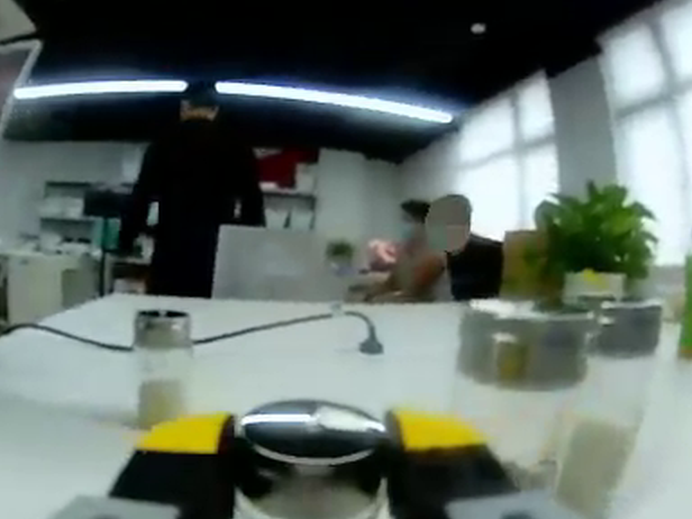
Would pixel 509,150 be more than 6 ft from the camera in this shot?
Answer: yes
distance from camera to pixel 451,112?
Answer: About 14.0 ft from the camera.
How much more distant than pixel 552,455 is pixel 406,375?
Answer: Roughly 1.1 ft.
